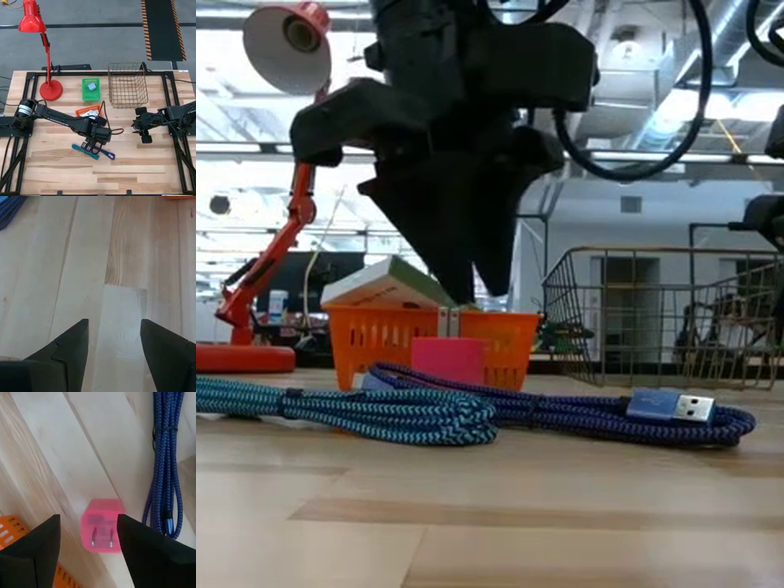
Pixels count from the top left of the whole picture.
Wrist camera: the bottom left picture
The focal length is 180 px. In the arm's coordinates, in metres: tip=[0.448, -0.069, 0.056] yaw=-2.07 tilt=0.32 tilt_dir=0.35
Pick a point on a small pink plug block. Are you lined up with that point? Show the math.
Small pink plug block: pixel (102, 527)
Going straight down, the gripper lands at: (96, 512)
Error right in the picture ≈ 0.004 m
Error up in the picture ≈ -0.013 m
Picture right, in the arm's axes = (cos(yaw), sin(yaw)) = (cos(-2.07), sin(-2.07)) = (-0.479, -0.878)
Picture up, in the arm's axes = (-sin(yaw), cos(yaw)) = (0.878, -0.479)
Move = error right × picture right + error up × picture up = 0.004 × (-0.479, -0.878) + (-0.013) × (0.878, -0.479) = (-0.013, 0.003) m
Goal = tip + move = (0.448, -0.069) + (-0.013, 0.003) = (0.435, -0.066) m
Distance to move = √((-0.013)² + 0.003²) = 0.013 m
Lined up (within 0.02 m)? 0.013 < 0.02, so yes
